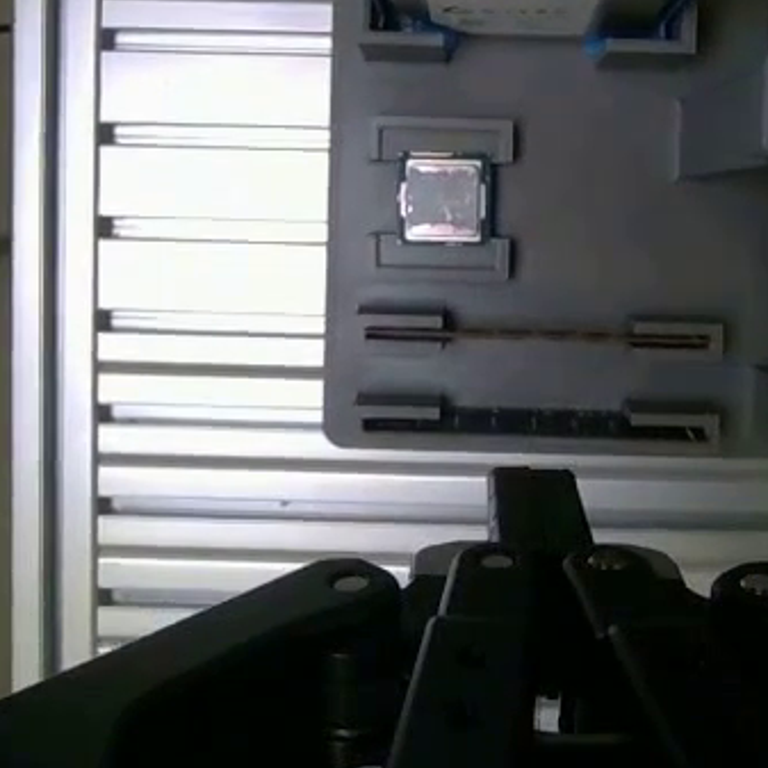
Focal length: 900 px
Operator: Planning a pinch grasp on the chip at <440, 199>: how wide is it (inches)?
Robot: 1.4 in.
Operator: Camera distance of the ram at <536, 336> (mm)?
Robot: 368 mm.
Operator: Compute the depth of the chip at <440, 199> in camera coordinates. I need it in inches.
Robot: 14.0 in.
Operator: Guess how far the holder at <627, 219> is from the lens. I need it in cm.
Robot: 36.8 cm.
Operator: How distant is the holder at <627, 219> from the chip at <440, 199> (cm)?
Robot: 7.7 cm.
